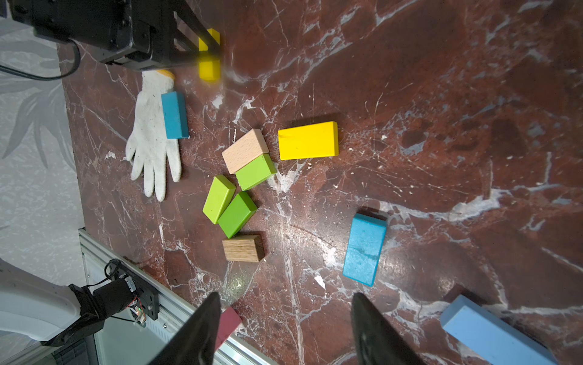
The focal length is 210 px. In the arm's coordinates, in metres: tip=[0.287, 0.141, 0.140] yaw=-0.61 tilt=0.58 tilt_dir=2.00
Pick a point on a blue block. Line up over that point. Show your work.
Blue block: at (369, 228)
Spot straight below the gripper: (351, 214)
Error right in the picture ~ 0.020 m
Error up in the picture ~ -0.004 m
Picture right, in the arm's axes = (cos(yaw), sin(yaw)) = (cos(-0.61), sin(-0.61)) = (0.820, -0.573)
Picture up, in the arm's axes = (-sin(yaw), cos(yaw)) = (0.573, 0.820)
Move = error right * picture right + error up * picture up = 0.020 * (0.820, -0.573) + (-0.004) * (0.573, 0.820) = (0.014, -0.015) m
Goal = tip + move = (0.287, 0.141) + (0.014, -0.015) = (0.301, 0.126) m
Length of the move = sqrt(0.014**2 + (-0.015)**2) = 0.021 m
Lined up before moving (within 0.02 m)? 0.021 >= 0.02, so no
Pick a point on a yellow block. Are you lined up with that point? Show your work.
Yellow block: at (308, 141)
Spot straight below the gripper: (351, 214)
Error right in the picture ~ -0.042 m
Error up in the picture ~ 0.069 m
Picture right, in the arm's axes = (cos(yaw), sin(yaw)) = (cos(-0.61), sin(-0.61)) = (0.820, -0.573)
Picture up, in the arm's axes = (-sin(yaw), cos(yaw)) = (0.573, 0.820)
Move = error right * picture right + error up * picture up = -0.042 * (0.820, -0.573) + 0.069 * (0.573, 0.820) = (0.005, 0.081) m
Goal = tip + move = (0.287, 0.141) + (0.005, 0.081) = (0.292, 0.222) m
Length of the move = sqrt(0.005**2 + 0.081**2) = 0.081 m
Lined up (within 0.02 m)? 0.081 >= 0.02, so no
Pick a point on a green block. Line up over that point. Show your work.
Green block: at (241, 208)
Spot straight below the gripper: (351, 214)
Error right in the picture ~ -0.132 m
Error up in the picture ~ -0.010 m, after correcting for the viewing angle (in raw pixels, the point is above the landing spot)
Picture right, in the arm's axes = (cos(yaw), sin(yaw)) = (cos(-0.61), sin(-0.61)) = (0.820, -0.573)
Picture up, in the arm's axes = (-sin(yaw), cos(yaw)) = (0.573, 0.820)
Move = error right * picture right + error up * picture up = -0.132 * (0.820, -0.573) + (-0.010) * (0.573, 0.820) = (-0.114, 0.067) m
Goal = tip + move = (0.287, 0.141) + (-0.114, 0.067) = (0.173, 0.208) m
Length of the move = sqrt((-0.114)**2 + 0.067**2) = 0.132 m
Lined up before moving (within 0.02 m)? 0.132 >= 0.02, so no
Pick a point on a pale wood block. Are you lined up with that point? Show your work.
Pale wood block: at (250, 146)
Spot straight below the gripper: (351, 214)
Error right in the picture ~ -0.117 m
Error up in the picture ~ 0.064 m
Picture right, in the arm's axes = (cos(yaw), sin(yaw)) = (cos(-0.61), sin(-0.61)) = (0.820, -0.573)
Picture up, in the arm's axes = (-sin(yaw), cos(yaw)) = (0.573, 0.820)
Move = error right * picture right + error up * picture up = -0.117 * (0.820, -0.573) + 0.064 * (0.573, 0.820) = (-0.059, 0.120) m
Goal = tip + move = (0.287, 0.141) + (-0.059, 0.120) = (0.228, 0.261) m
Length of the move = sqrt((-0.059)**2 + 0.120**2) = 0.134 m
Lined up (within 0.02 m)? 0.134 >= 0.02, so no
